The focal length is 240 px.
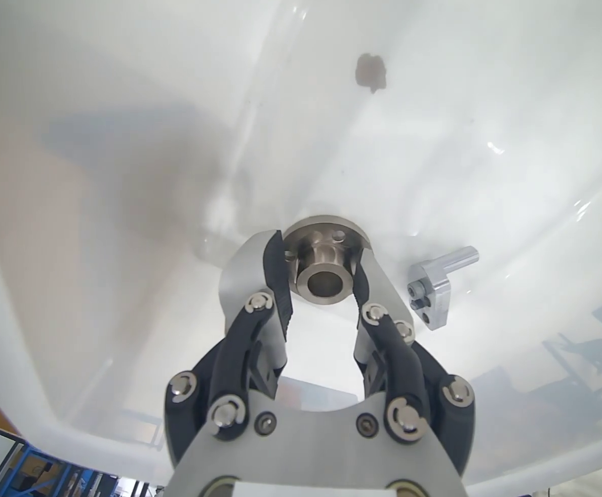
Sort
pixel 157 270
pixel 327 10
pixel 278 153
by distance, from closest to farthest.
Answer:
pixel 327 10
pixel 278 153
pixel 157 270

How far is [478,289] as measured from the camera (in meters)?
0.150

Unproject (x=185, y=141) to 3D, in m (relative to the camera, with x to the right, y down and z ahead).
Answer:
(-0.050, -0.047, 0.105)

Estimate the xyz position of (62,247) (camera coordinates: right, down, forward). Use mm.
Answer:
(-142, -1, 137)

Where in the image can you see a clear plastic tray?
[135,114]

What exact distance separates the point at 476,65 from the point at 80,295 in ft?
0.839

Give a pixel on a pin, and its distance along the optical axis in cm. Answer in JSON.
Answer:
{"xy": [438, 285], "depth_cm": 12.8}

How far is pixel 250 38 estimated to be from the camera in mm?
85

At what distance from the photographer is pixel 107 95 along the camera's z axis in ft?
0.317

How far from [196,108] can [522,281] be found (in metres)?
0.204

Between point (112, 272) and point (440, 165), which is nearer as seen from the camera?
point (440, 165)

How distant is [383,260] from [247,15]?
126 millimetres

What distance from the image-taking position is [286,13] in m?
0.081

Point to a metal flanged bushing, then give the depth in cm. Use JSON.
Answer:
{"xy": [325, 285], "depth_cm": 13.1}

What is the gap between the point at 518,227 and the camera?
12.4 centimetres

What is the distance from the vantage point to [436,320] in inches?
5.53

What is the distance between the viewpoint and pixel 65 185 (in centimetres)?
11.6

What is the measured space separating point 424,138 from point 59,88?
15.5cm

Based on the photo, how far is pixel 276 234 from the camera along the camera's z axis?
12.5 centimetres

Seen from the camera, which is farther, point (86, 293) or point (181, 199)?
point (86, 293)
